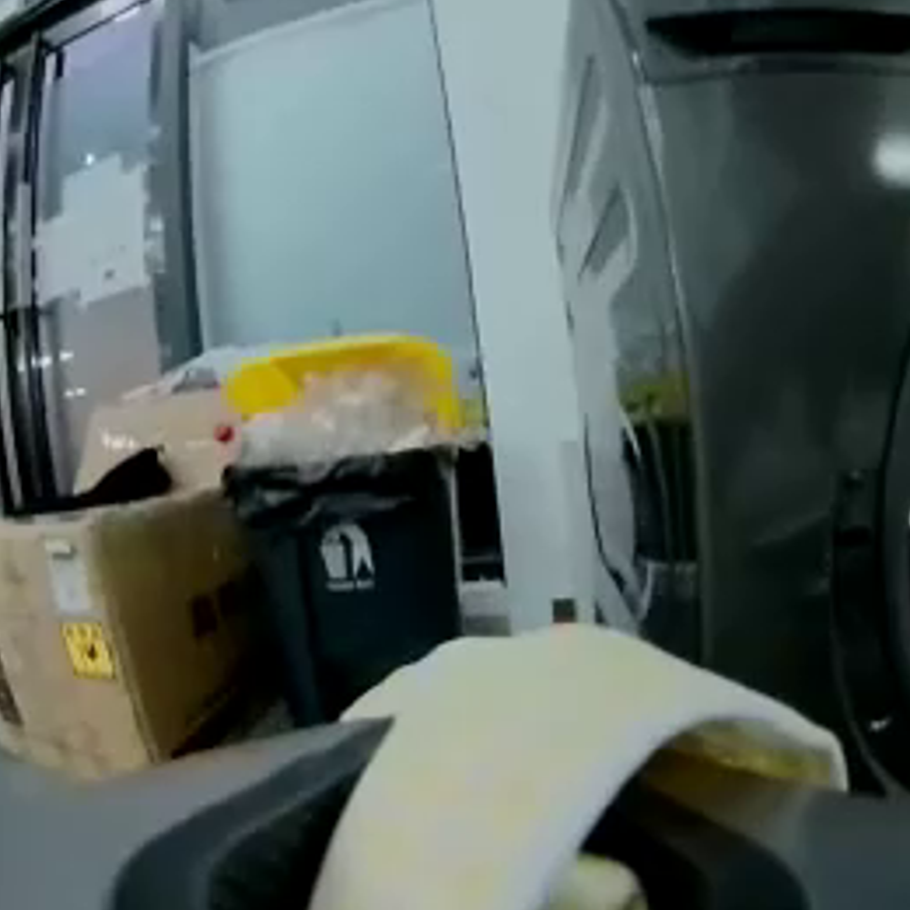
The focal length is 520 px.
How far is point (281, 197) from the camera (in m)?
1.506
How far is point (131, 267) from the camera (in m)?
1.582
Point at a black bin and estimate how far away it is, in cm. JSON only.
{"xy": [355, 533], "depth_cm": 82.2}
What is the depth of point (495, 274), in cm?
107.7
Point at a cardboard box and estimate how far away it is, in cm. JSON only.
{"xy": [106, 628], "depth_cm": 67.1}
